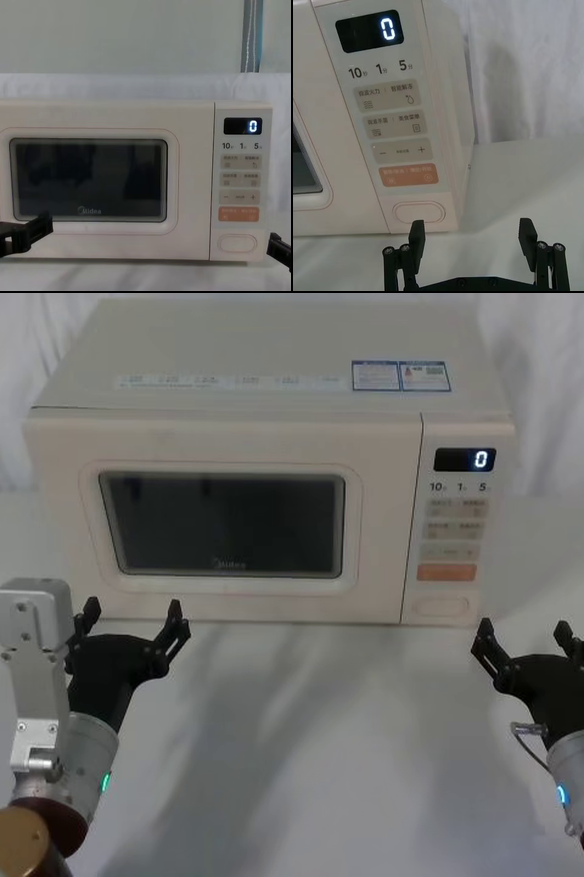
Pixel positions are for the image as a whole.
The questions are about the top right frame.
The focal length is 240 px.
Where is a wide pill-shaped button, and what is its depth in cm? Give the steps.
Location: (418, 213)
Edges: (393, 212), (444, 212)
Apparent size = 444 − 393 = 51 px
Actual size ≈ 5.6 cm
Distance = focal length × actual size / apparent size = 240 × 5.6 / 51 = 26.4 cm
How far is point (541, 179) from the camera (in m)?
0.351
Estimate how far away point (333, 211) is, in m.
0.267
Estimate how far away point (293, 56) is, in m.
0.198
